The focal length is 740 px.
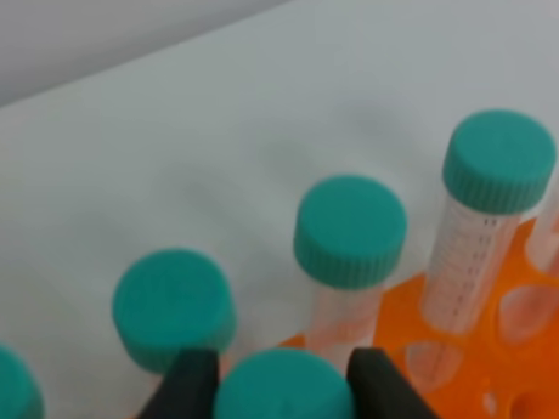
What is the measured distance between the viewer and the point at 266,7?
393 mm

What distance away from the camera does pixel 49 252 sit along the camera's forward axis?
0.287 metres

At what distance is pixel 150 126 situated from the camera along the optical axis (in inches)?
12.97

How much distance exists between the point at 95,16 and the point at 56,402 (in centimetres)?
18.4

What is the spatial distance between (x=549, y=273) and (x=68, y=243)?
6.98 inches

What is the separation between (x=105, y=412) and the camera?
246mm

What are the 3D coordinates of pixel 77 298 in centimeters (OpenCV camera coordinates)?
(-7.5, 3.3, 27.4)

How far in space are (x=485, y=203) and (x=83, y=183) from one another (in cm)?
20.1

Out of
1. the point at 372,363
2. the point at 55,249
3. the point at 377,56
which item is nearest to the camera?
the point at 372,363

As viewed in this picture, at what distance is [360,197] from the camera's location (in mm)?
136

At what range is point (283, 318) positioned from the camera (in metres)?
0.269

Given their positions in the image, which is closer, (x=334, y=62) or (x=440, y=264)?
(x=440, y=264)

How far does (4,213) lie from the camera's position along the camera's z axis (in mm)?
299

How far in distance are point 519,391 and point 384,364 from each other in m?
0.108

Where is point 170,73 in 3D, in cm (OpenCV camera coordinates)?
(-5.2, -6.5, 35.2)

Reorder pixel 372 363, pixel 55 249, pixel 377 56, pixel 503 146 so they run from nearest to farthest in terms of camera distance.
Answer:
pixel 372 363
pixel 503 146
pixel 55 249
pixel 377 56

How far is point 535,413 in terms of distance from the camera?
0.199 meters

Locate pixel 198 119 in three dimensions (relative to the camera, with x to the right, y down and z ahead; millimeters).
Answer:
(-36, -41, 332)

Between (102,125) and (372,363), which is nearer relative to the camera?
(372,363)

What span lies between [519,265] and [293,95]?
160mm

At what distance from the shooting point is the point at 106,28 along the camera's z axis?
0.353m

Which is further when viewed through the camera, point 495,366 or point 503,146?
point 495,366

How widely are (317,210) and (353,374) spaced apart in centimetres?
3.6
